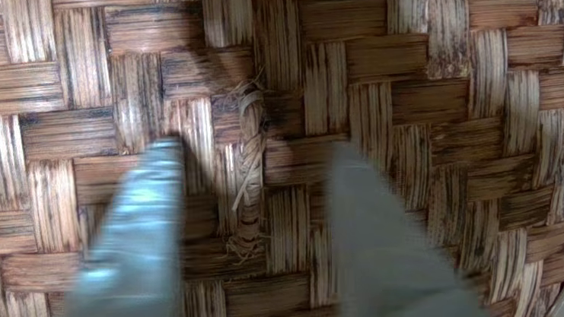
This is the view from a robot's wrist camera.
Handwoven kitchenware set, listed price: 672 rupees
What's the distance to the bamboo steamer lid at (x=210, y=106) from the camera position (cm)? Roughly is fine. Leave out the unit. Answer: 14
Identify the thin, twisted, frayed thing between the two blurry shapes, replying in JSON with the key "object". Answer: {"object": "twisted natural-fibre cord"}
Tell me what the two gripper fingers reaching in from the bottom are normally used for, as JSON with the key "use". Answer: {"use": "grasping and holding objects"}
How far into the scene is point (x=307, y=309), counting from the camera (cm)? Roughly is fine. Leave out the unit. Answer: 16
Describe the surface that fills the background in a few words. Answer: brown woven bamboo-like strips
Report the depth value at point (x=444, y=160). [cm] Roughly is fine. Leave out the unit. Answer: 16
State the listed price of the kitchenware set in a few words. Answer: 672 rupees
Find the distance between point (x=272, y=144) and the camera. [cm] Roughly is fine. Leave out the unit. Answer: 15
